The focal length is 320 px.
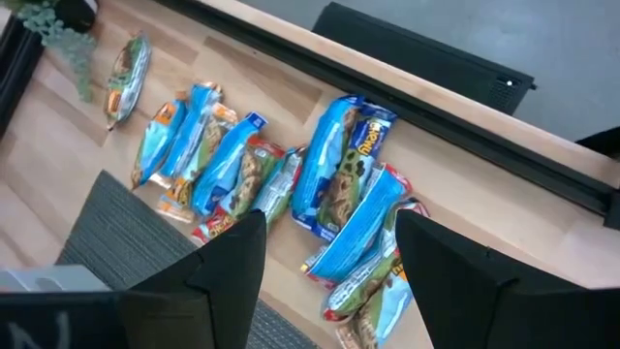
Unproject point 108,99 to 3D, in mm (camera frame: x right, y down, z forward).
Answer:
(-251, -93, 395)

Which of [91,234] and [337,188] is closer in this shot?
[337,188]

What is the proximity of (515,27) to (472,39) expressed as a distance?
0.131m

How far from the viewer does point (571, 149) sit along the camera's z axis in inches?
9.86

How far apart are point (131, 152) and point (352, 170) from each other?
296mm

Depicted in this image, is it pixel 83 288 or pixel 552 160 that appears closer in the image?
pixel 552 160

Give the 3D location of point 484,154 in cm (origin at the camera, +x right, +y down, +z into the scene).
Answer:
(14.8, -1.6, 26.3)

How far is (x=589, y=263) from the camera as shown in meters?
0.240

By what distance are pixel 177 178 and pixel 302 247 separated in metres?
0.155

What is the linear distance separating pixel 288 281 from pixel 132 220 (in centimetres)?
22.0

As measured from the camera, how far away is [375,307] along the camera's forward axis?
26.6 cm

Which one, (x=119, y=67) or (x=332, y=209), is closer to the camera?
(x=332, y=209)

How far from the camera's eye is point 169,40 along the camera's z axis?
0.404m

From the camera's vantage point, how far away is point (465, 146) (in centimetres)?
27.0

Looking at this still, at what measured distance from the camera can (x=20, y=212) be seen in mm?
468

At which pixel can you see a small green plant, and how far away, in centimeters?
[59, 27], 40.4 centimeters

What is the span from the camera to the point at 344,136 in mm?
297

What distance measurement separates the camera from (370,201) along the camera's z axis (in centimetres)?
28.1
